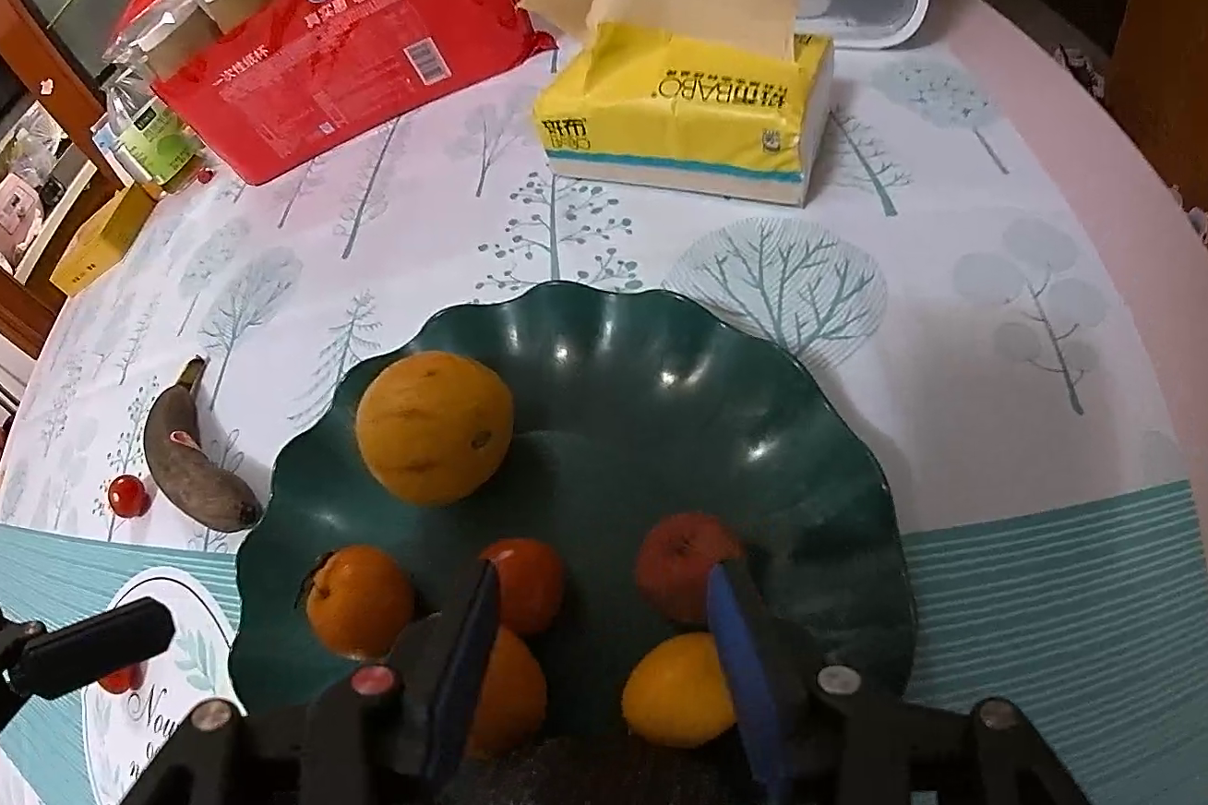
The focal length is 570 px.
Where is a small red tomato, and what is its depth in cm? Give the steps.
Location: (532, 570)
Edge pixels: (514, 538), (543, 631)
Size in pixels = sqrt((543 - 514)**2 + (631 - 538)**2) = 97 px
Real size ~ 2.9 cm
Distance from the camera = focal length * real size / size in pixels = 570 * 2.9 / 97 = 17.0 cm
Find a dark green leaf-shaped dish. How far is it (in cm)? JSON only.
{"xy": [649, 408], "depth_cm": 19.0}
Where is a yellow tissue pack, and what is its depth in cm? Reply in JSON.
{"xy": [695, 87], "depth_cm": 20.6}
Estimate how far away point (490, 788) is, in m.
0.116
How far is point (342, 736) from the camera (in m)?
0.062
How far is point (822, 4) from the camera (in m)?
0.265
